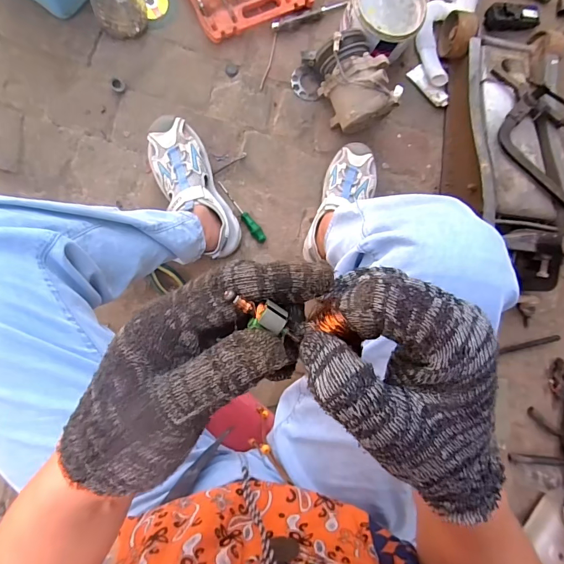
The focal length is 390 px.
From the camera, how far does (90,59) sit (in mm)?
756

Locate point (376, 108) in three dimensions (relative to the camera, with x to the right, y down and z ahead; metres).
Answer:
(0.179, -0.329, 0.731)

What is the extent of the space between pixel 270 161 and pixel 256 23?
281 millimetres

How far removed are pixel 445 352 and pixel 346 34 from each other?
2.529 ft

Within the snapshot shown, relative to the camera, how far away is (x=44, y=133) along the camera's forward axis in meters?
0.74

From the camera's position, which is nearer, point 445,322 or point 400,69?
point 445,322

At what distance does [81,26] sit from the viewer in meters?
0.75

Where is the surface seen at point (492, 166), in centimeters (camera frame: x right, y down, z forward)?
(41.3, -22.7, 75.7)

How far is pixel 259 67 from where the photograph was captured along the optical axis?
2.649 feet

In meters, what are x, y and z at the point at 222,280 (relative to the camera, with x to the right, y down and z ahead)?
(-0.028, -0.001, 0.177)

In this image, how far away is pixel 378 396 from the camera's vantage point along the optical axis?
161mm

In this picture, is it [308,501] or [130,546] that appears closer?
[130,546]

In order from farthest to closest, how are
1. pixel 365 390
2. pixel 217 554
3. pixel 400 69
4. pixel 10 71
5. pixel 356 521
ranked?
pixel 400 69
pixel 10 71
pixel 356 521
pixel 217 554
pixel 365 390

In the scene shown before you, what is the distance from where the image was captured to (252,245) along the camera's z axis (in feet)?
2.64

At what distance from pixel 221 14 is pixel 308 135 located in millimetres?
292

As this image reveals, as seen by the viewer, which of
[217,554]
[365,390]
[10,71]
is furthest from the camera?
[10,71]

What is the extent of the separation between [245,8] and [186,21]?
0.407 ft

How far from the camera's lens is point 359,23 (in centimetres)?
76.1

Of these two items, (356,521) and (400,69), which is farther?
(400,69)

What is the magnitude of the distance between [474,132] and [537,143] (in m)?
0.15

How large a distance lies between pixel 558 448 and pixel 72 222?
1.07 metres

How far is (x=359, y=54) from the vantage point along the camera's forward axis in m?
0.73

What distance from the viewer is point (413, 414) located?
166 millimetres
